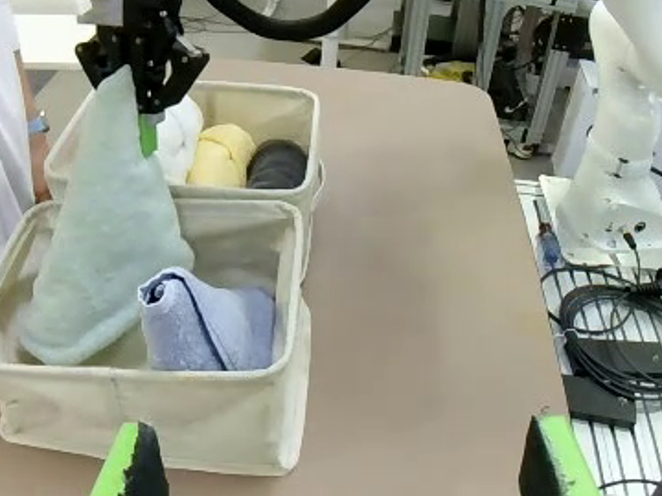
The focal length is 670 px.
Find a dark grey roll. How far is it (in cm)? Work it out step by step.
Pixel: (278, 166)
Edge pixels: (249, 164), (308, 164)
Size in the image = 308 − 249 = 59 px
Real size ≈ 6.9 cm
Depth = focal length × real size ÷ size in the image = 670 × 6.9 ÷ 59 = 78.4 cm
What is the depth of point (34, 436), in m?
0.55
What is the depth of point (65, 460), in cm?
54.8
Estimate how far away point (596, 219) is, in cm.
102.7
